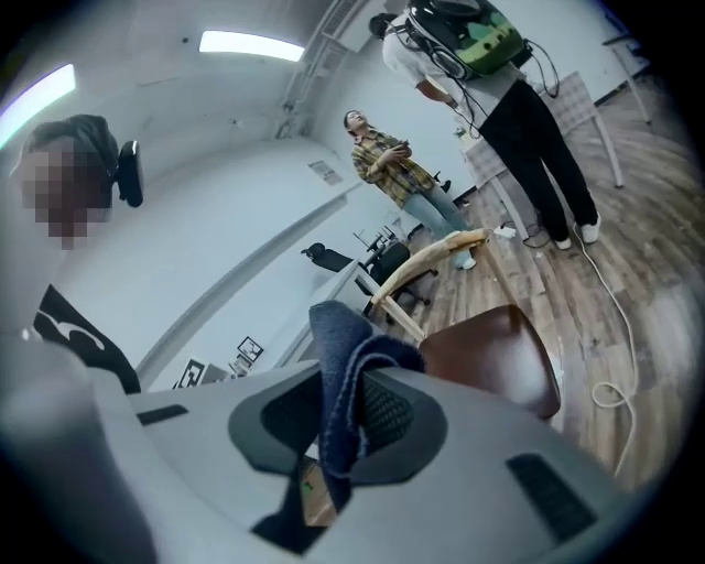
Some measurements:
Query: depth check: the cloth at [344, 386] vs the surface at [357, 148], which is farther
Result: The surface at [357, 148] is further.
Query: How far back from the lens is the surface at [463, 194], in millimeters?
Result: The surface at [463, 194] sits about 2330 millimeters away.
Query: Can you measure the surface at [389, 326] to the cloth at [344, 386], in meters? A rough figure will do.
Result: approx 1.62 meters
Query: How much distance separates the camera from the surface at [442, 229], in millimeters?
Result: About 1139 millimeters.
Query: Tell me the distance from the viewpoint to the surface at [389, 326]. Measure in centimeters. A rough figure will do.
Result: Looks like 159 centimeters.
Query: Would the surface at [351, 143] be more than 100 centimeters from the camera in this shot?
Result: yep
